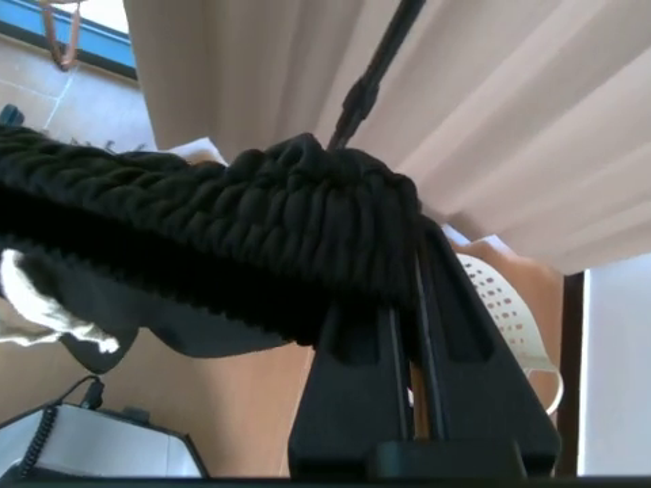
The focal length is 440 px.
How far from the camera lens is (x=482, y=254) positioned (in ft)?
4.785

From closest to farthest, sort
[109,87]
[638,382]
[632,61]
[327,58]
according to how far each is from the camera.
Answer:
[632,61]
[327,58]
[638,382]
[109,87]

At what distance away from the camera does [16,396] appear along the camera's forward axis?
106.0cm

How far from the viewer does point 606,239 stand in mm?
1195

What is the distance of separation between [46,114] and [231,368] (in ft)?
2.797

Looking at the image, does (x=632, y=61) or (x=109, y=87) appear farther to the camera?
(x=109, y=87)

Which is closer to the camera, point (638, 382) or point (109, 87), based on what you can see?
point (638, 382)

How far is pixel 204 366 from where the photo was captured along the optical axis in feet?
3.867

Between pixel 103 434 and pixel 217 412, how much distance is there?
33.6 cm

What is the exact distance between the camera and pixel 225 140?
117.7 centimetres

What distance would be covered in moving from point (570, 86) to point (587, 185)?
1.138 feet

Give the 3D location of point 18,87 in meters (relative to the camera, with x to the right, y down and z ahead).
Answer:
(-0.832, -0.427, 1.258)

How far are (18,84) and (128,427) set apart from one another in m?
0.991

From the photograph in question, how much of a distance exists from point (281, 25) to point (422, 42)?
25.9 cm

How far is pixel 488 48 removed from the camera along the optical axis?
2.276 ft

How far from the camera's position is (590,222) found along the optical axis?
113.7cm

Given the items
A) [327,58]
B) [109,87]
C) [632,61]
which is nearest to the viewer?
[632,61]

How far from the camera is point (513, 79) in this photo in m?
0.753

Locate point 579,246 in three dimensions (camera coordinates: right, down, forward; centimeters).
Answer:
(77.5, 0.7, 127.8)

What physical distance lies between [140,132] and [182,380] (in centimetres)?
70.5

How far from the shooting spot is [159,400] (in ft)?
3.704

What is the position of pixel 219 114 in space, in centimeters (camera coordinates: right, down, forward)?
(-25.3, -31.2, 108.4)

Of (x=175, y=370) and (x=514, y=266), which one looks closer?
(x=175, y=370)
